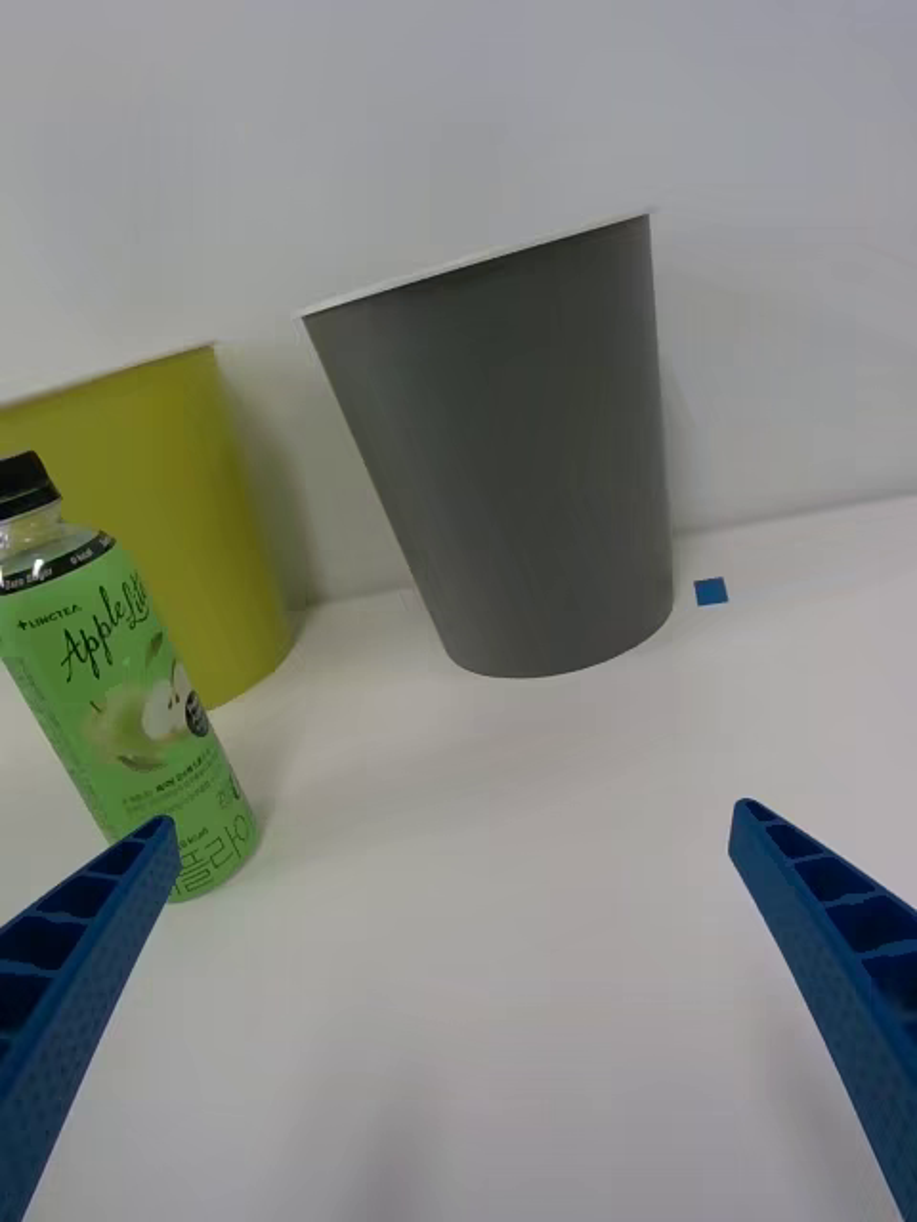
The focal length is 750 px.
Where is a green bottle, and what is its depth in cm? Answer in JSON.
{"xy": [75, 625], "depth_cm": 28.9}
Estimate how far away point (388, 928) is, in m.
0.300
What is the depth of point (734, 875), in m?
0.279
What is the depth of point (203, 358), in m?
0.486
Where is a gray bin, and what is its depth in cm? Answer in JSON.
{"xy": [516, 447], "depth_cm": 38.1}
